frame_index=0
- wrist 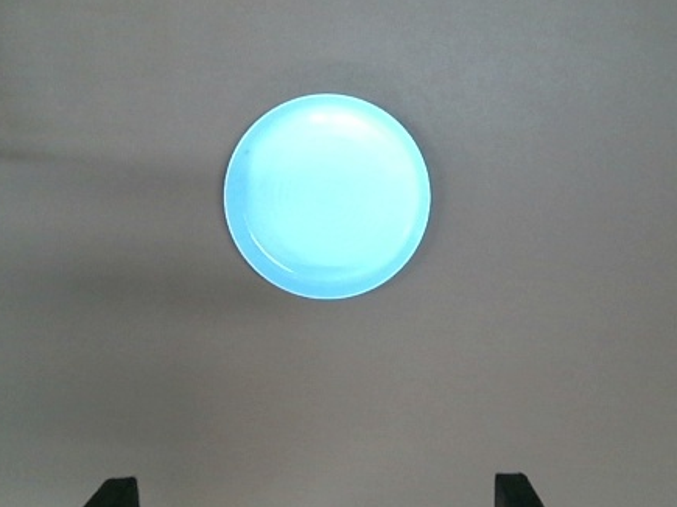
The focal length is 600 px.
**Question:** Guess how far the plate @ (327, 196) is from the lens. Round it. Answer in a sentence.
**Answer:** In this image, the depth of the plate @ (327, 196) is roughly 56 cm.

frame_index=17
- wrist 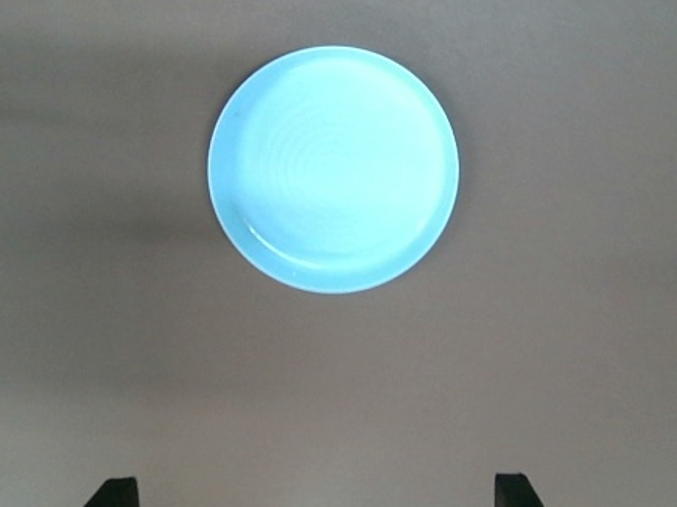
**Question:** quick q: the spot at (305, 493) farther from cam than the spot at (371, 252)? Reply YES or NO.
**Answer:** YES

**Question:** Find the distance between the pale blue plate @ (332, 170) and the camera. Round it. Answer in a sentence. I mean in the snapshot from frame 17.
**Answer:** The pale blue plate @ (332, 170) appears at a camera distance of 46 cm.

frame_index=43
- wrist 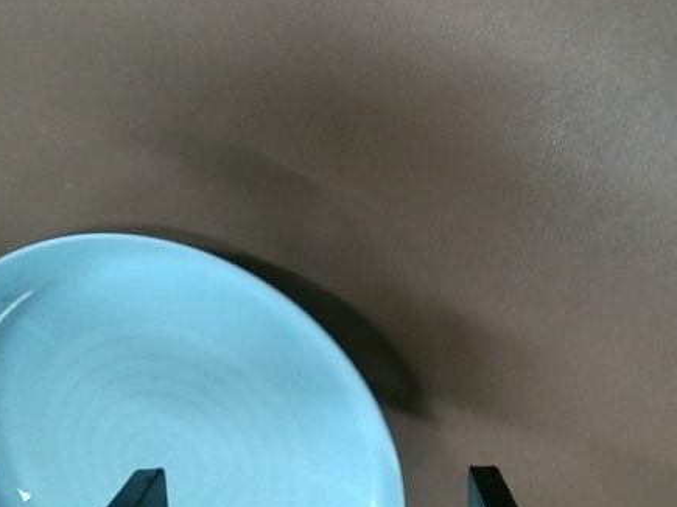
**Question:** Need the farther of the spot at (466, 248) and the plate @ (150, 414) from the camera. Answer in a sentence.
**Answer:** Between the spot at (466, 248) and the plate @ (150, 414), the one lying at greater depth is the plate @ (150, 414).

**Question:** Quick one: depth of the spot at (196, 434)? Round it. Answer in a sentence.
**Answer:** The scene depth at the spot at (196, 434) is 22 cm.

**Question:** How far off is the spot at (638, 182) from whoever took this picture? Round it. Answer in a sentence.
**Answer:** The spot at (638, 182) appears at a camera distance of 18 cm.

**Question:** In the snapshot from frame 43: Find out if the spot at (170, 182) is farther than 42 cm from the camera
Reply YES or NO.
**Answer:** NO

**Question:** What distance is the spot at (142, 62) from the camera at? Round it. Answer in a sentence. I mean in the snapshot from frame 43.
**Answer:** In camera coordinates, the spot at (142, 62) has a depth of 19 cm.

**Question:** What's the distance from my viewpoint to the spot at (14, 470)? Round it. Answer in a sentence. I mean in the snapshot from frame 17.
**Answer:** From where the picture was taken, the spot at (14, 470) is about 56 cm away.

